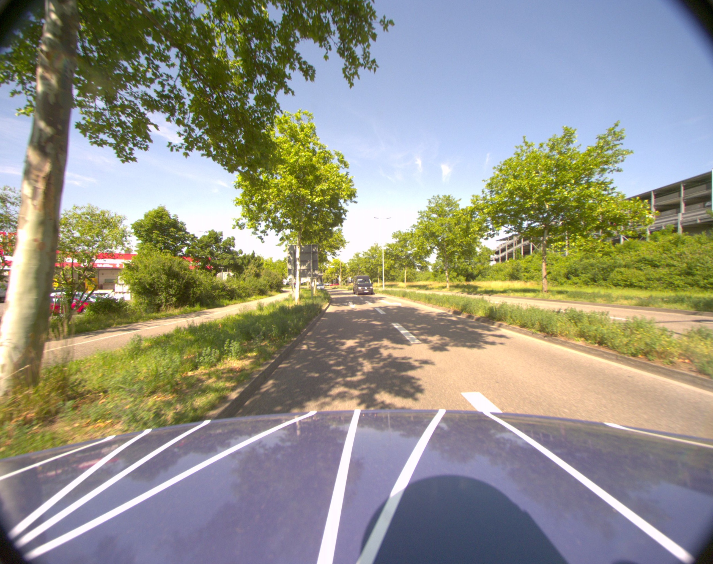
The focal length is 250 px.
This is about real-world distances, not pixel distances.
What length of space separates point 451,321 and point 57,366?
10.1 metres

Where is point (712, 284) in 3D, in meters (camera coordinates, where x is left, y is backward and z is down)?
(-26.24, -18.53, -0.03)

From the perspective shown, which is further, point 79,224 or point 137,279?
point 137,279

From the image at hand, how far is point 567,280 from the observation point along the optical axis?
3350cm

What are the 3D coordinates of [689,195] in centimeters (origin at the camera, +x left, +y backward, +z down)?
(-6770, -5111, -1826)

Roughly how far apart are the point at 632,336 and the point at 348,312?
35.2ft

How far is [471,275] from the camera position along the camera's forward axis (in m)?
70.9

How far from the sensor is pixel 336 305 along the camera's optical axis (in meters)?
19.2

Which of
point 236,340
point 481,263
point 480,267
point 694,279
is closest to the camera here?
point 236,340

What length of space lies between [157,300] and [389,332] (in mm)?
14351

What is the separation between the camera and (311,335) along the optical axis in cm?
827

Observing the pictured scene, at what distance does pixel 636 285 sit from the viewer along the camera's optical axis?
24045mm

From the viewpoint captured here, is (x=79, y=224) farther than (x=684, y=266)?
No

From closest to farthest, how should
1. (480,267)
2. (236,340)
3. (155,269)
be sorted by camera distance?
(236,340) → (155,269) → (480,267)

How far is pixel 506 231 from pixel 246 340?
20238mm

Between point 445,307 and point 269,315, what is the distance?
8724mm

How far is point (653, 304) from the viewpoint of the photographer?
10.7m

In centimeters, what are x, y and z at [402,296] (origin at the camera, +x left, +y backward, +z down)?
(-391, -2177, 102)

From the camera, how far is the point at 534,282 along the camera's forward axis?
36161 mm

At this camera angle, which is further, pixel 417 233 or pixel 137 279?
pixel 417 233

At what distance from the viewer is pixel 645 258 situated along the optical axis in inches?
1044

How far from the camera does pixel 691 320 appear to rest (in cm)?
877

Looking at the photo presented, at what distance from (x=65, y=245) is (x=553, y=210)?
27.2 m
